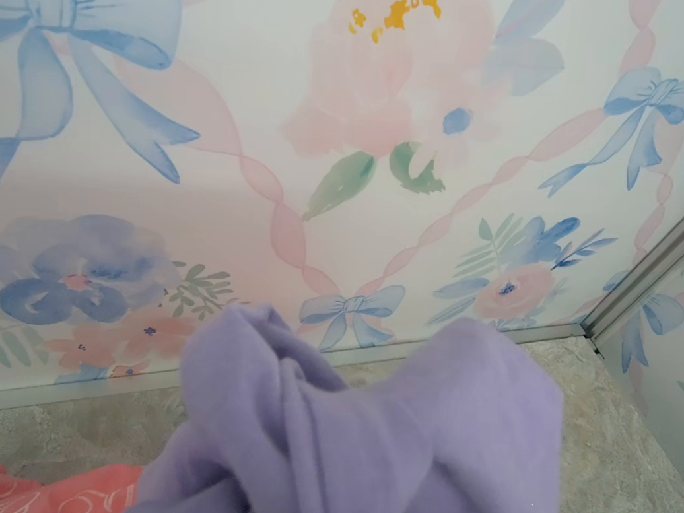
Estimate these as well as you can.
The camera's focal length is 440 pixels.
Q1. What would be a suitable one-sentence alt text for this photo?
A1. A bunched-up purple cloth is in front of white panels decorated with pastel flowers, blue bows and pink ribbons.

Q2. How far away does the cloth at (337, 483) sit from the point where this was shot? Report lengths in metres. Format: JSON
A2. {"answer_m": 0.079}

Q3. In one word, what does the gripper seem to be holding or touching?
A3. Cloth

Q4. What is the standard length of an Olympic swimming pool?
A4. An Olympic swimming pool is 50 metres long.

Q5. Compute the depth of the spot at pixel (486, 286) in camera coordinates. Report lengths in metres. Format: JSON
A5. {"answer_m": 0.643}

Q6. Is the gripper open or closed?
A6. Can't tell, its jaws aren't visible

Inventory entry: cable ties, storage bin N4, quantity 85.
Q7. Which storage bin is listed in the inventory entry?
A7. The cable ties are listed in storage bin N4.

